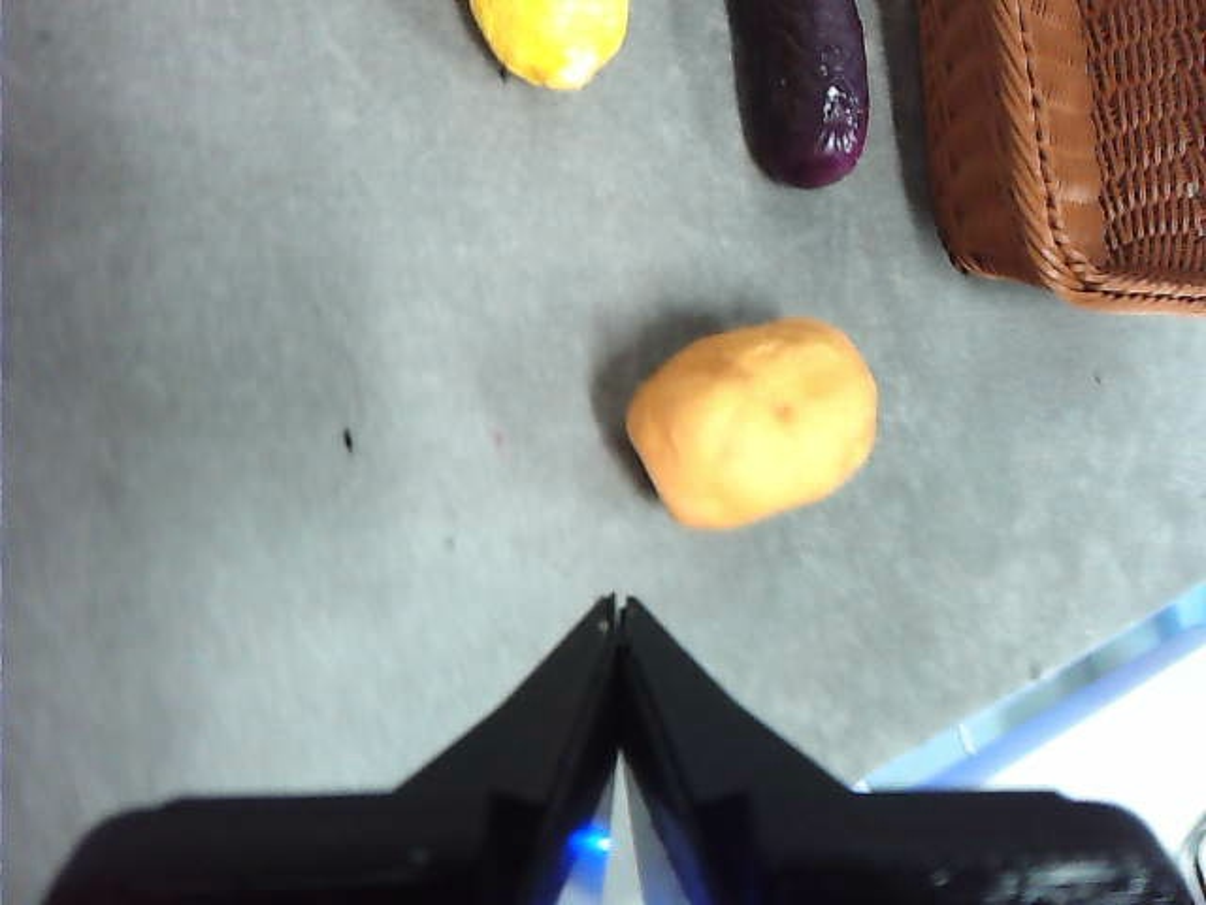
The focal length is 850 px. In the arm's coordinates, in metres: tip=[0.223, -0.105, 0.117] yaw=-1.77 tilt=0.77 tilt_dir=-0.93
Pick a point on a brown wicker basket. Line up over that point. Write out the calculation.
Brown wicker basket: pixel (1065, 104)
Where the gripper would land: (389, 626)
Error right in the image ≈ 0.333 m
Error up in the image ≈ 0.257 m
Image right, in the arm's axes = (cos(yaw), sin(yaw)) = (cos(-1.77), sin(-1.77)) = (-0.198, -0.980)
Image up, in the arm's axes = (-sin(yaw), cos(yaw)) = (0.980, -0.198)
Move = error right * image right + error up * image up = 0.333 * (-0.198, -0.980) + 0.257 * (0.980, -0.198) = (0.186, -0.377) m
Goal = tip + move = (0.223, -0.105) + (0.186, -0.377) = (0.409, -0.482) m
Length of the move = sqrt(0.186^2 + (-0.377)^2) = 0.420 m
Lined up before moving (within 0.02 m)? 0.420 >= 0.02, so no
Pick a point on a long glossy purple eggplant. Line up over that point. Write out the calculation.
Long glossy purple eggplant: pixel (798, 48)
Where the gripper would land: (389, 626)
Error right in the image ≈ 0.126 m
Error up in the image ≈ 0.197 m
Image right, in the arm's axes = (cos(yaw), sin(yaw)) = (cos(-1.77), sin(-1.77)) = (-0.198, -0.980)
Image up, in the arm's axes = (-sin(yaw), cos(yaw)) = (0.980, -0.198)
Move = error right * image right + error up * image up = 0.126 * (-0.198, -0.980) + 0.197 * (0.980, -0.198) = (0.168, -0.162) m
Goal = tip + move = (0.223, -0.105) + (0.168, -0.162) = (0.391, -0.267) m
Length of the move = sqrt(0.168^2 + (-0.162)^2) = 0.233 m
Lined up before moving (within 0.02 m)? 0.233 >= 0.02, so no
